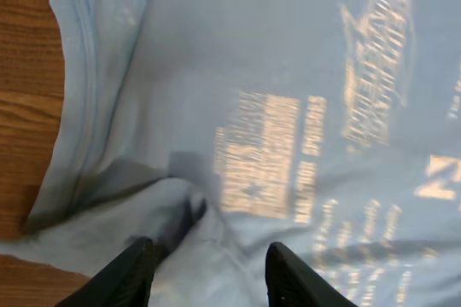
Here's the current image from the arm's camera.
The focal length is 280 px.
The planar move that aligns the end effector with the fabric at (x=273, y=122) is 4.5cm to the right and 0.4cm up.
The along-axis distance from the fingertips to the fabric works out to 12.1cm.
